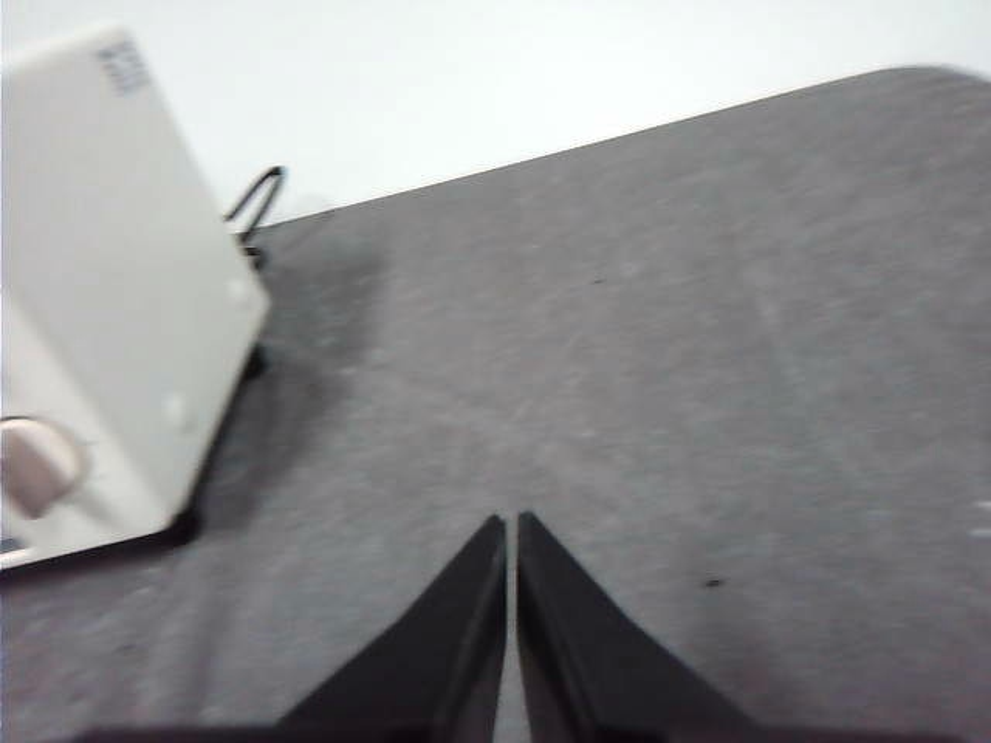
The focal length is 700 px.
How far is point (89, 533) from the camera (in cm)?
29.0
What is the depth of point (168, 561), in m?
0.319
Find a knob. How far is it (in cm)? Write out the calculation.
Position in the image: (42, 455)
Edge pixels: (42, 421), (42, 514)
Span in pixels = 514 − 421 = 93 px
Actual span ≈ 3.5 cm
Depth = focal length × actual span ÷ span in pixels = 700 × 3.5 ÷ 93 = 26.3 cm
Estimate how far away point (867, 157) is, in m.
0.501
